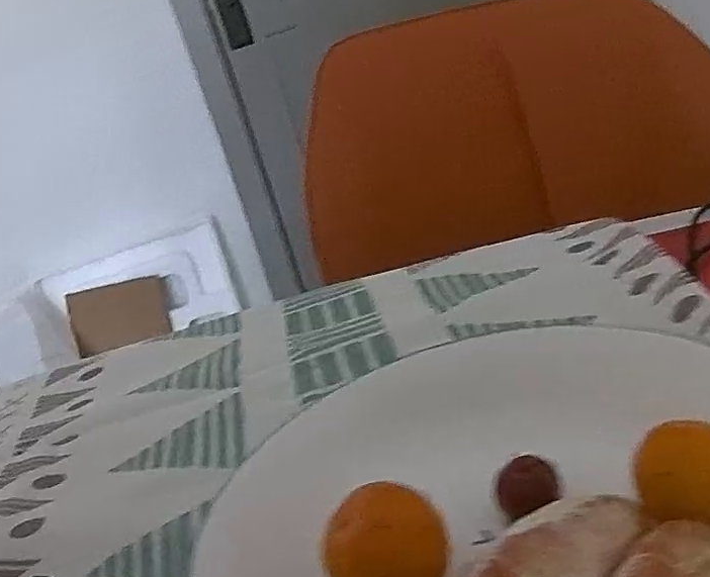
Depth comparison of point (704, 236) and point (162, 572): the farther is point (704, 236).
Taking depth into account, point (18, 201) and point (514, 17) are 51.7 inches apart.
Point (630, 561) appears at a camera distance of 7.7 inches.
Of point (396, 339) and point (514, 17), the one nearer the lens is point (396, 339).
